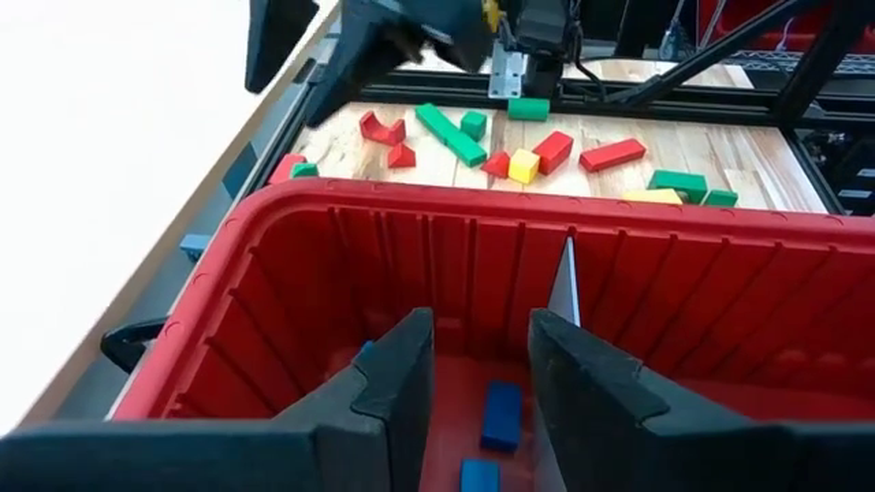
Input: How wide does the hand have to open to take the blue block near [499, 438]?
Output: ~1.2 in
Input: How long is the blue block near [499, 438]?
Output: ~2.2 in
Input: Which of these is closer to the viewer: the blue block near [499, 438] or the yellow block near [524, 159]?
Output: The blue block
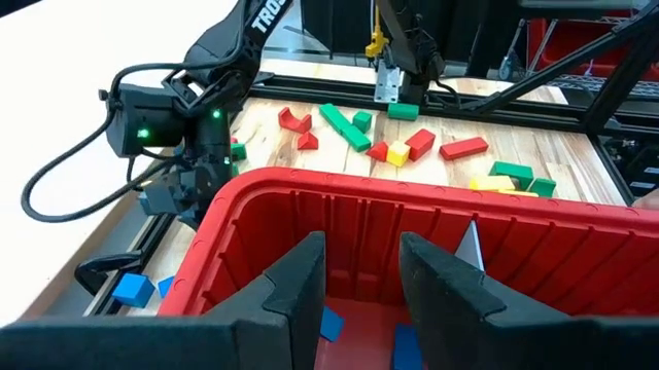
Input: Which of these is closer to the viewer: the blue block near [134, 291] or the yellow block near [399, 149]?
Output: The blue block
